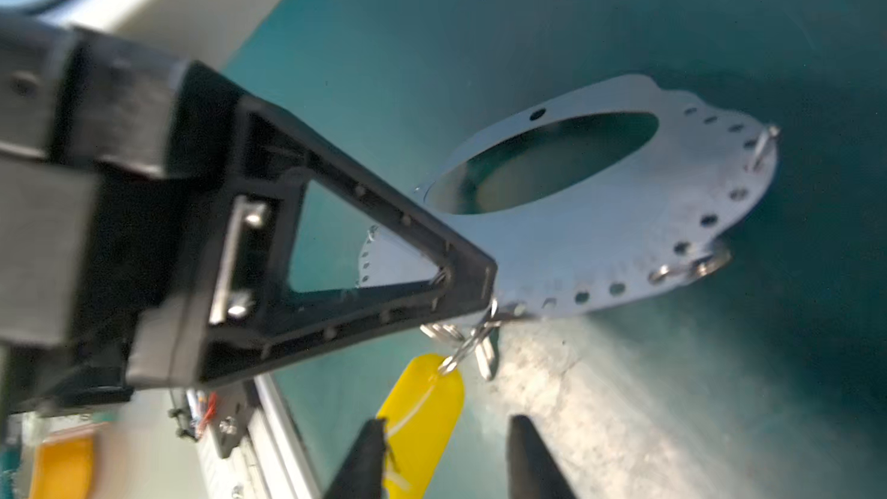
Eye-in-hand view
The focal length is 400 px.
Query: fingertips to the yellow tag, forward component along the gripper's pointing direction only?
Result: 25 millimetres
